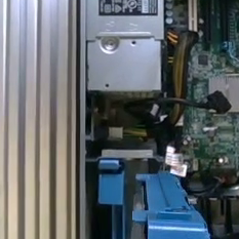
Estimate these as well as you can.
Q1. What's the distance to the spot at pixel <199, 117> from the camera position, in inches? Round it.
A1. Roughly 19 in from the viewpoint.

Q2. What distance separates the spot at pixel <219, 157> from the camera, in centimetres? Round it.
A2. 48 cm.

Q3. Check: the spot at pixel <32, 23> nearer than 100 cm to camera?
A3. yes

